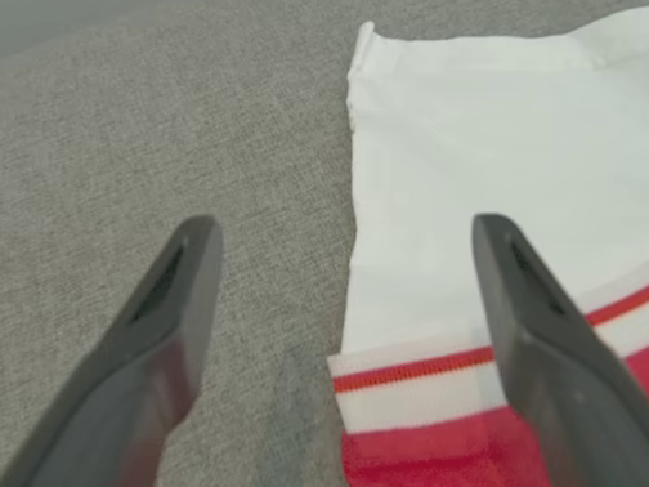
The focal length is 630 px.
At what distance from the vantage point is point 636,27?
0.644ft

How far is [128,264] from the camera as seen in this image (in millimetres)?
184

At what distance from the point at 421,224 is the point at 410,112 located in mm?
42

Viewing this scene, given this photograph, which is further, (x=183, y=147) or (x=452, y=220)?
(x=183, y=147)

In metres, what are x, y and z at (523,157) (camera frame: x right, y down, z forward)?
(0.059, -0.025, 0.182)

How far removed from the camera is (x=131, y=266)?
7.22 inches

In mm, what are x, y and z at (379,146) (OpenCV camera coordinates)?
(17, -30, 190)

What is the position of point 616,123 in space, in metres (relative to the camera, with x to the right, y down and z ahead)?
(0.088, -0.036, 0.183)

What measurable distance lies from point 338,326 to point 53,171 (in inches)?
4.37

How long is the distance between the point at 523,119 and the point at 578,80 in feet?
0.08

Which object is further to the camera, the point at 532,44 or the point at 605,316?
the point at 532,44

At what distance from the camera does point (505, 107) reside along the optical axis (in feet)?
0.63

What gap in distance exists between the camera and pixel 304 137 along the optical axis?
201 millimetres

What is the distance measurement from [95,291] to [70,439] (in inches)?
4.63

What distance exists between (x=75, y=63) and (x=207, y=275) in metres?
0.18

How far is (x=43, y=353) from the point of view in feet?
0.57

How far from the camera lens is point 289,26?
23.7 centimetres

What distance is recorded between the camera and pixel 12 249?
193 millimetres

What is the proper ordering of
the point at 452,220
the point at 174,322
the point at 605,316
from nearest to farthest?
the point at 174,322 → the point at 605,316 → the point at 452,220

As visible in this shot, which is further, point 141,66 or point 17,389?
point 141,66

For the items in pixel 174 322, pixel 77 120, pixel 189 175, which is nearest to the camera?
pixel 174 322

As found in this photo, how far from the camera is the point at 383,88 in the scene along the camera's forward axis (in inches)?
7.97

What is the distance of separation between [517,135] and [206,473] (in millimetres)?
126
